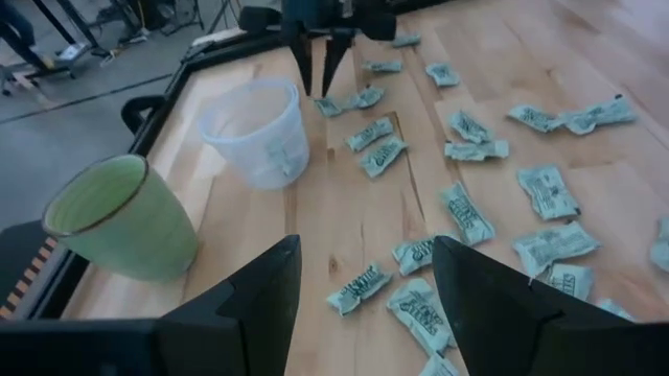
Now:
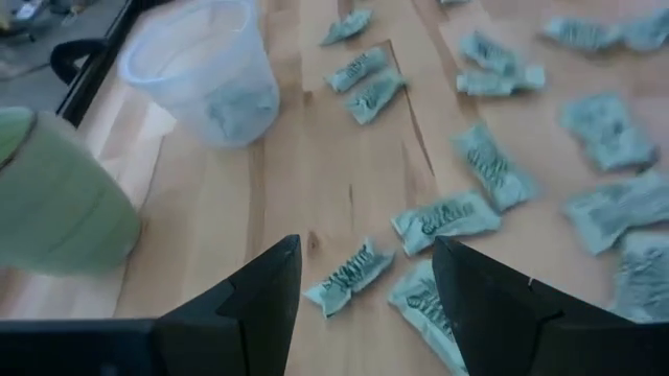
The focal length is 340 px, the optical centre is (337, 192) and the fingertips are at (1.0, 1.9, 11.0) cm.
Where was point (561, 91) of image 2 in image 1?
[520, 161]
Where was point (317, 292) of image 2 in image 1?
[336, 298]
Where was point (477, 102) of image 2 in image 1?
[459, 165]
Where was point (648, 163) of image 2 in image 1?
[574, 216]
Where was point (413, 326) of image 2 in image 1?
[403, 323]
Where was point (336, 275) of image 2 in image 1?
[350, 286]
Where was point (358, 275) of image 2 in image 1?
[365, 286]
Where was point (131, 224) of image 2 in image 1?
[192, 245]
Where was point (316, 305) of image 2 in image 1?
[334, 307]
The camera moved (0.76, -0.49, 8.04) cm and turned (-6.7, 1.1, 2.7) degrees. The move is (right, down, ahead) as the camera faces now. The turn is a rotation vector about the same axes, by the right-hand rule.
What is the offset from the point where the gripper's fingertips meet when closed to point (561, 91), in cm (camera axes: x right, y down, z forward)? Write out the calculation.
In image 1: (520, 161)
Lens distortion: small
With the camera's turn undone = (520, 161) rotated by (6.7, -1.1, -2.7) degrees = (512, 112)
Shift in x = 512 - 561 = -49 px
Pixels from centre = 512 - 337 = 175 px
Depth = (focal length × move right - pixels from centre × move ahead) / shift = (340 × 0.76 - 175 × 8.04) / (-49) = (258.4 - 1407) / (-49) = -1148.6 / (-49) = 23.4 cm
Right of the camera ≈ 15.6 cm
Down from the camera ≈ -7.1 cm
Offset = (right, down, depth) - fingertips = (15.6, -7.1, 23.4) - (1.0, 1.9, 11.0) = (14.6, -9.0, 12.4) cm
Would the fingertips close on that exact spot? no
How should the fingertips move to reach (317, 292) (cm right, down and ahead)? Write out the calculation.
In image 1: (336, 298)
Lens distortion: small
With the camera's turn undone = (336, 298) rotated by (6.7, -1.1, -2.7) degrees = (334, 256)
Shift in y = 256 - 292 = -36 px
Pixels from centre = 256 - 192 = 64 px
Depth = (focal length × move down - pixels from centre × move ahead) / shift = (340 × (-0.49) - 64 × 8.04) / (-36) = (-166.6 - 514.56) / (-36) = -681.16 / (-36) = 18.9 cm
Right of the camera = (x - centre x) × depth / focal length = (317 - 337) × 18.9 / 340 = -1.1 cm
Down from the camera = (y - centre y) × depth / focal length = (292 - 192) × 18.9 / 340 = 5.6 cm
Offset = (right, down, depth) - fingertips = (-1.1, 5.6, 18.9) - (1.0, 1.9, 11.0) = (-2.1, 3.7, 7.9) cm
Would the fingertips close on that exact spot? no
